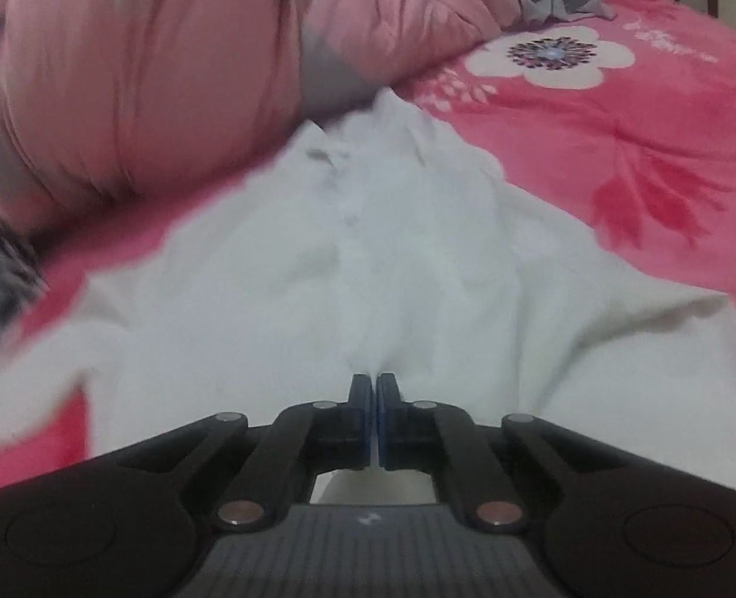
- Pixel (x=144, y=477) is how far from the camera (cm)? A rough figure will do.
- 6 centimeters
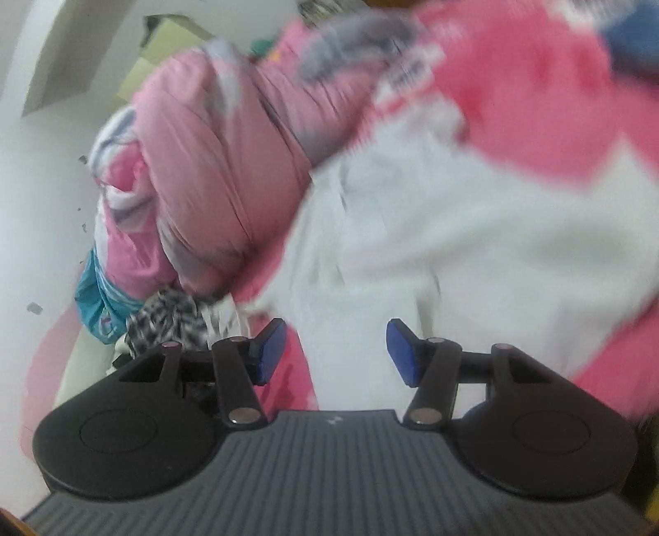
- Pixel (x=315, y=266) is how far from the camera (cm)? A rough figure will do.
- 53 centimeters
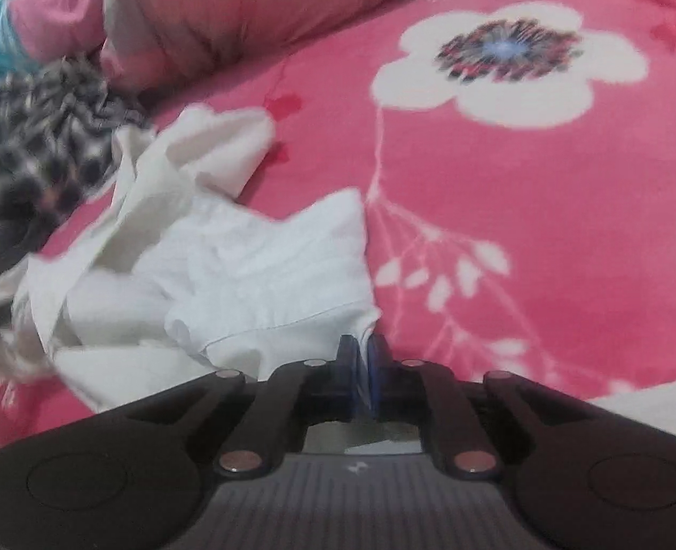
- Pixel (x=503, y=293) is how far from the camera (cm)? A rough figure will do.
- 17 centimeters
